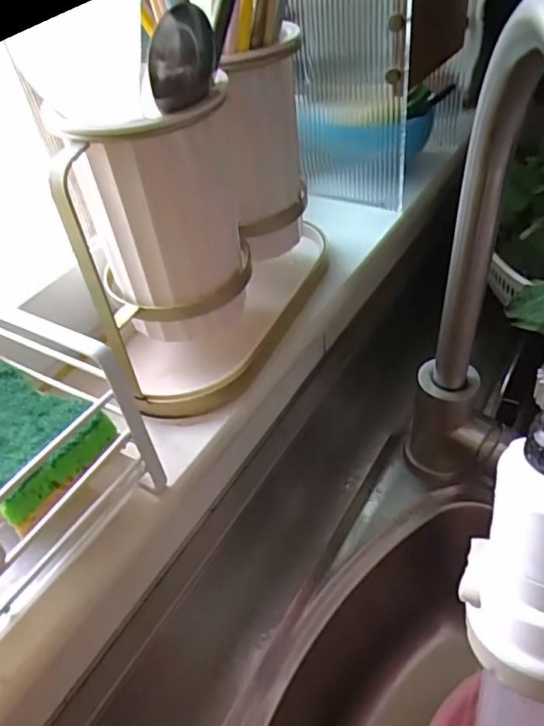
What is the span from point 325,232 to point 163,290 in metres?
0.201

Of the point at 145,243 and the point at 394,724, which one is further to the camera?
the point at 394,724

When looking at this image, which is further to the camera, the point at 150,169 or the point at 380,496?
the point at 380,496

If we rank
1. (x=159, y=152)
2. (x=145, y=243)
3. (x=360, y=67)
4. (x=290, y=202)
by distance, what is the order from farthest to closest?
1. (x=360, y=67)
2. (x=290, y=202)
3. (x=145, y=243)
4. (x=159, y=152)

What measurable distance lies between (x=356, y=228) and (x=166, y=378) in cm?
22.5

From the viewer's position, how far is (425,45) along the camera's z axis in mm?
480

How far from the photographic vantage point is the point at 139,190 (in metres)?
0.265

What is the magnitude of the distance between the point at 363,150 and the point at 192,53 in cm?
27.9

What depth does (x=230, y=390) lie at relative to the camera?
0.343 metres

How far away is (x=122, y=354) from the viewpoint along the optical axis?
1.003 ft

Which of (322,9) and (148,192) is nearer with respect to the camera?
(148,192)

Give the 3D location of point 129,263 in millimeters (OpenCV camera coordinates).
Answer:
(-76, -53, 298)

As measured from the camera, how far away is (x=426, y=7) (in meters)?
0.427

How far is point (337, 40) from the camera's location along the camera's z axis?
1.723 feet

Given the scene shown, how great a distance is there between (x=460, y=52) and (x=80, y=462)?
474 millimetres

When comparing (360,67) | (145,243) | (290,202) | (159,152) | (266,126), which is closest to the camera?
(159,152)

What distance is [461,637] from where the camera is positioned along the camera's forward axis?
1.748 ft

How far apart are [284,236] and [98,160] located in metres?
0.150

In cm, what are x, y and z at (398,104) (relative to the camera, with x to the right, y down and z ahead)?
(9.9, -20.2, 43.8)

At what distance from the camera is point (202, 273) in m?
0.304

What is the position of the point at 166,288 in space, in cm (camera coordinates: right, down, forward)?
(-5.7, -4.0, 30.3)

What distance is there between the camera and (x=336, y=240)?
0.464 meters

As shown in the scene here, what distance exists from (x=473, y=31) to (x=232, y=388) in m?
0.396
